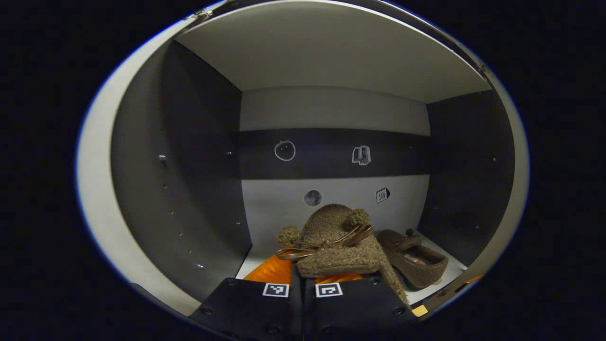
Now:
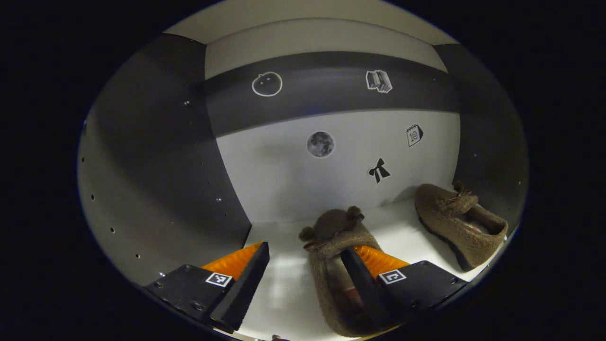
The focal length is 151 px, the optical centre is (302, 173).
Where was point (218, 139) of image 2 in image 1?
[242, 181]
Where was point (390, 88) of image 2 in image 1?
[369, 161]
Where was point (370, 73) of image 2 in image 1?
[357, 148]
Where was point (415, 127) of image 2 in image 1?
[384, 189]
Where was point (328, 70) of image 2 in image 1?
[328, 147]
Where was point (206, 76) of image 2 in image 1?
[241, 128]
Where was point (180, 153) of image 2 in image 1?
[221, 190]
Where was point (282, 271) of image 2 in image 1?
hidden
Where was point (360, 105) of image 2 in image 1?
[344, 174]
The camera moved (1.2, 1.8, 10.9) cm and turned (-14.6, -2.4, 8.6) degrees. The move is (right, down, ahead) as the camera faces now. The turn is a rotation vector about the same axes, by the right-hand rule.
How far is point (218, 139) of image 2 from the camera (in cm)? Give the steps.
In image 1: (242, 181)
Lens distortion: too large to triangulate
Depth ≈ 20.6 cm
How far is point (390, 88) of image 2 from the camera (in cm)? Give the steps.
In image 1: (369, 161)
Lens distortion: too large to triangulate
Depth ≈ 16.0 cm
